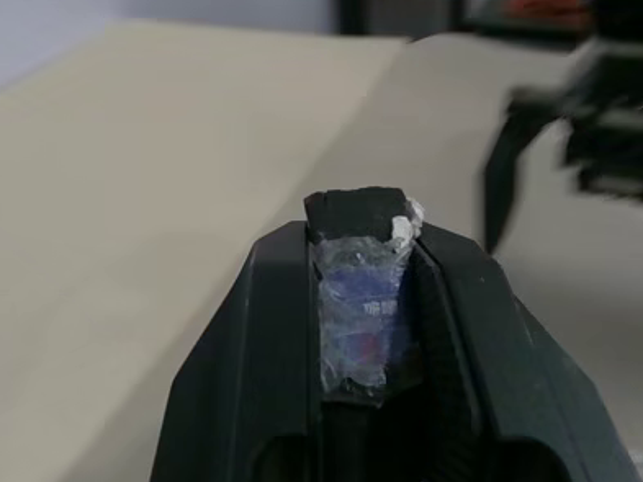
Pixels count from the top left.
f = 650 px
direct distance the spot at pixel column 296, row 350–the spot at pixel column 599, row 156 (m):
0.27
sensor-to-spot at pixel column 370, row 345 distance (m):
0.08
camera range to the spot at pixel column 558, row 358 (m):
0.06
the spot at pixel column 296, row 350 camera depth (m):
0.06
sensor-to-spot at pixel column 619, row 30 distance (m):
0.26
